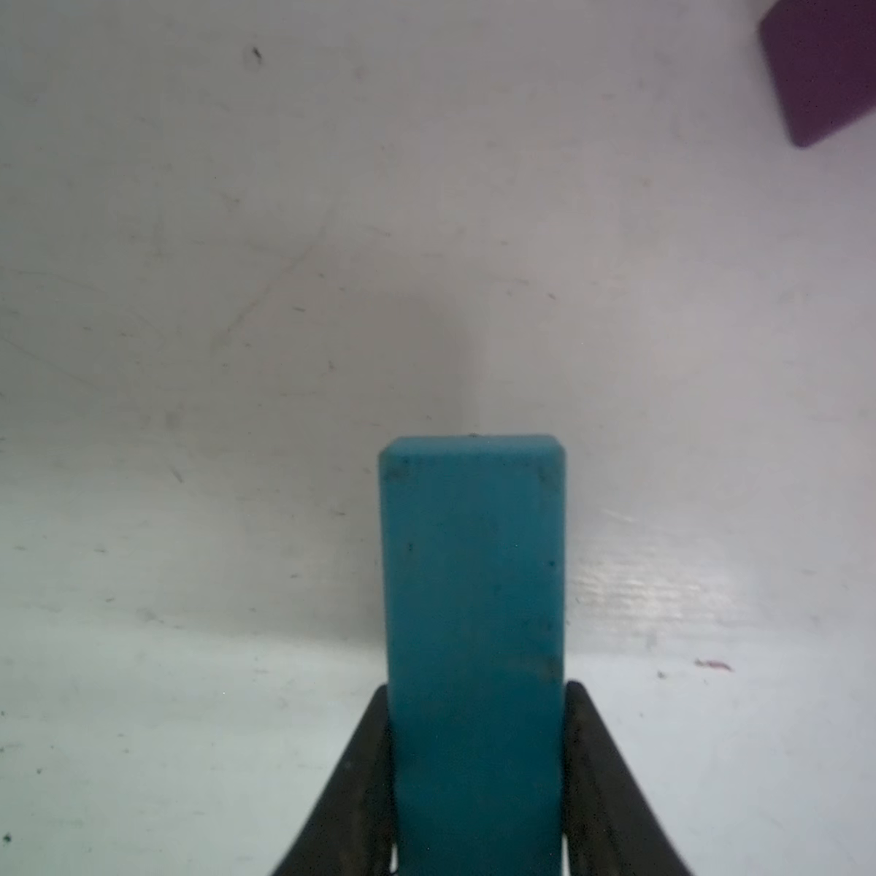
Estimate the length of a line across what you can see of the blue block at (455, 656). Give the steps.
Actual size: about 2.8 cm
Edges: (388, 656), (562, 656)
Size in the image = 562 - 388 = 174 px
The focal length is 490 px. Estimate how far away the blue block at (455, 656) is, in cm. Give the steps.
Depth = focal length * actual size / size in the image = 490 * 2.8 / 174 = 7.9 cm
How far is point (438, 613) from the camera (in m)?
0.077
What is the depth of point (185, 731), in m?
0.128
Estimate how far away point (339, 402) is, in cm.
11.3
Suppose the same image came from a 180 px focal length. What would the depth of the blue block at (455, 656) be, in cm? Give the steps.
Depth = focal length * actual size / size in the image = 180 * 2.8 / 174 = 2.9 cm
